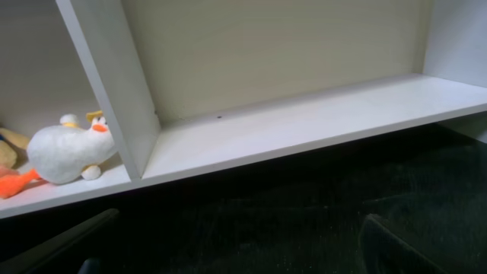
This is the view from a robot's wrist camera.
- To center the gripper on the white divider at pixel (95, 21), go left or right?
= left
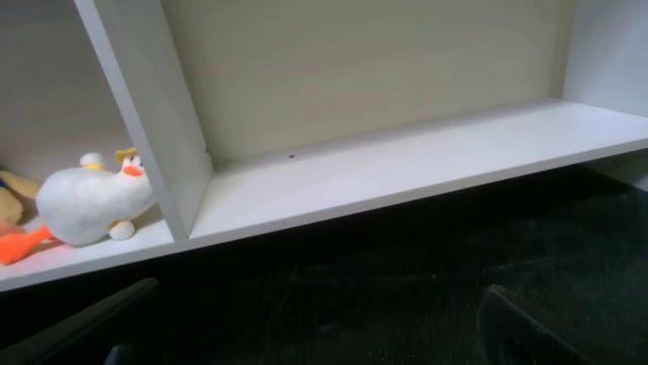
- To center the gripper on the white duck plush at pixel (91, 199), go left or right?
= left
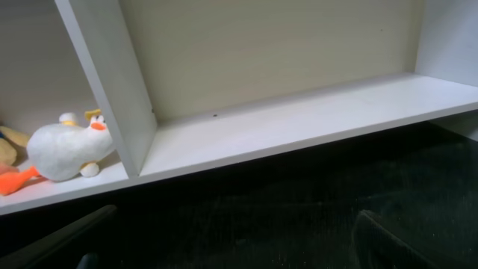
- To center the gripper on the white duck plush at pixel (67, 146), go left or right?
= left
